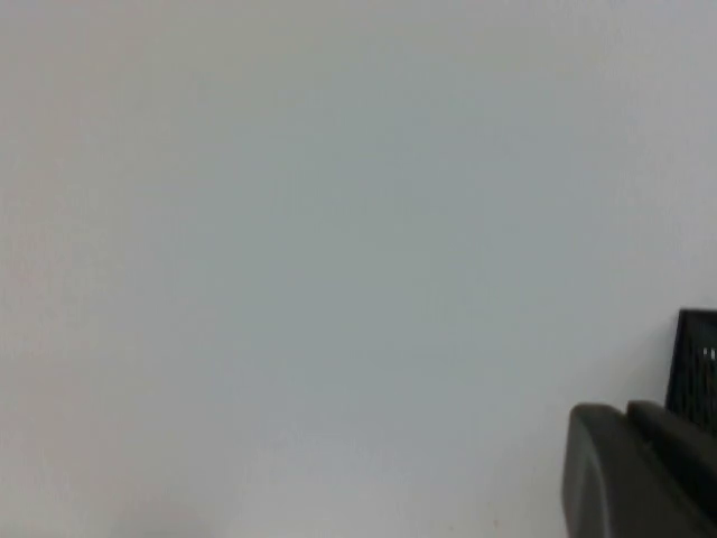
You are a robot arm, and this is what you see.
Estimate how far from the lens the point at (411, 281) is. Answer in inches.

23.3 inches

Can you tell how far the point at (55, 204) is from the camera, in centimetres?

57.3 centimetres

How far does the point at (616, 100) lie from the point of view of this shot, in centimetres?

55.8 centimetres

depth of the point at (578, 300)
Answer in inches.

23.5 inches

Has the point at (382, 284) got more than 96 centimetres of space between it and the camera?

nope

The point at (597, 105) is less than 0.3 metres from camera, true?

nope

